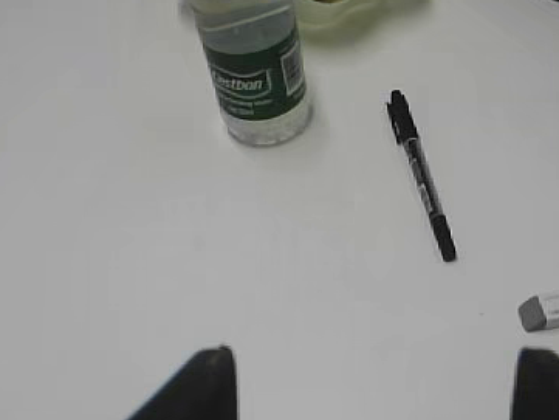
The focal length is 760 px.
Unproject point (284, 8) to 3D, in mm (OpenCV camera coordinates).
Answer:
(3, -115, 434)

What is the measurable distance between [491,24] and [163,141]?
25.3 centimetres

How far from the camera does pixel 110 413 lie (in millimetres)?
392

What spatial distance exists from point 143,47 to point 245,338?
27.5cm

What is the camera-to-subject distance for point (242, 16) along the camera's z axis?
1.397 ft

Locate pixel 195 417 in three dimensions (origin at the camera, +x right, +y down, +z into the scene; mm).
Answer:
(-10, 26, 97)

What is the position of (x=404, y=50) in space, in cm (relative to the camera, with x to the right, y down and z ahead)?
(9.1, -11.6, 54.4)

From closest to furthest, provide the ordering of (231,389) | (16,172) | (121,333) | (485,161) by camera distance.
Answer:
(231,389) < (121,333) < (485,161) < (16,172)

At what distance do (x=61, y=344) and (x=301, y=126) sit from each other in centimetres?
19.7

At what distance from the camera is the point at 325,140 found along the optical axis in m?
0.496

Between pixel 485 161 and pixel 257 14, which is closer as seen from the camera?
pixel 257 14

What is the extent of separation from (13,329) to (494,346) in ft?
0.849

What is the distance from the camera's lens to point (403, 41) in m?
0.551

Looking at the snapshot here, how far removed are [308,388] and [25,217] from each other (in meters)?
0.216

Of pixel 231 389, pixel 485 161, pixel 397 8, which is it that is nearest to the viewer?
pixel 231 389

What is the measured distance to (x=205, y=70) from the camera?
0.559 meters

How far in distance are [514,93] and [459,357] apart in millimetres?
204

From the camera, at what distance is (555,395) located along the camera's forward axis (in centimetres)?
9.6

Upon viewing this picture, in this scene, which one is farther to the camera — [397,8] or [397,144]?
[397,8]

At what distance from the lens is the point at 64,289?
44.8 centimetres

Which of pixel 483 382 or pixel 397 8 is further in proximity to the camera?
pixel 397 8

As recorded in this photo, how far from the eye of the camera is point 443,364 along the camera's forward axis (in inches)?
14.93

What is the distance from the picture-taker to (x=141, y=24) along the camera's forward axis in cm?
60.8
